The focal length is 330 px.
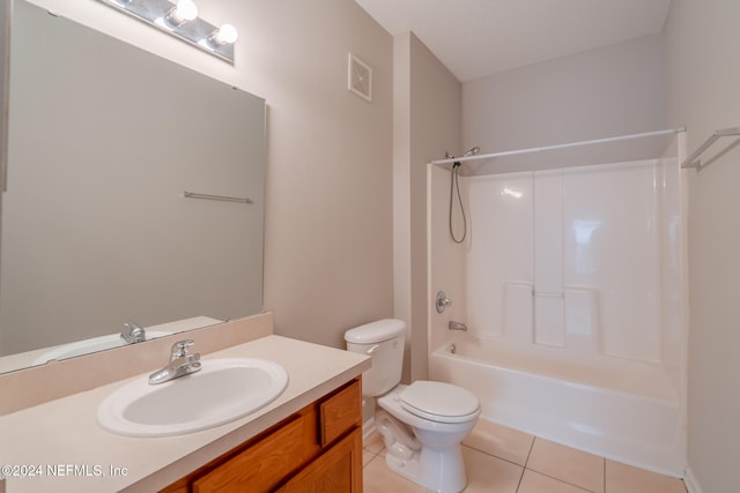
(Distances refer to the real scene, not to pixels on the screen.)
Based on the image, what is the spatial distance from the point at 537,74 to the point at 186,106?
8.84ft

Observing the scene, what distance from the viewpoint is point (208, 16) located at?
125cm

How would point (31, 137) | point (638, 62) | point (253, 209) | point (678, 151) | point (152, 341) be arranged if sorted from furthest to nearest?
point (638, 62) → point (678, 151) → point (253, 209) → point (152, 341) → point (31, 137)

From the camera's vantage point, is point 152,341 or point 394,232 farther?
point 394,232

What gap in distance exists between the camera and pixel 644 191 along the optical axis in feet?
7.53

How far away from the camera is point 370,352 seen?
1.75m

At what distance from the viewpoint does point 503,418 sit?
7.16 feet

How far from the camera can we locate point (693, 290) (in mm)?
1636

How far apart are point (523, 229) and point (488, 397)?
1.34m

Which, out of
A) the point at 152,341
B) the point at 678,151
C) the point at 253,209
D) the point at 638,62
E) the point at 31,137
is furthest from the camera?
the point at 638,62

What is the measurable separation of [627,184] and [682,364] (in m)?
1.24

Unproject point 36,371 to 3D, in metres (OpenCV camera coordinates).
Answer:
(-0.86, 0.32, 0.85)

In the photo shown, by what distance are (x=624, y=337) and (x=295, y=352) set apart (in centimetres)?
240

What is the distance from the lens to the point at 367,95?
204 cm

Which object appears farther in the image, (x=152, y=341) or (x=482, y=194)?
(x=482, y=194)

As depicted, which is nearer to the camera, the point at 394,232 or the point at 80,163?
the point at 80,163

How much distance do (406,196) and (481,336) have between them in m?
1.46

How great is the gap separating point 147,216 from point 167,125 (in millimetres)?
331

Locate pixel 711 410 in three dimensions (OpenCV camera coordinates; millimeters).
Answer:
(1425, 685, 1378)

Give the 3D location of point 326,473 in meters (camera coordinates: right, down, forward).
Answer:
(-0.13, 0.69, 1.00)

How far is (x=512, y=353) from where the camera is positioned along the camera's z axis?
269 cm

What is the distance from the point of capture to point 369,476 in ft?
5.68

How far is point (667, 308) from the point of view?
2076 mm
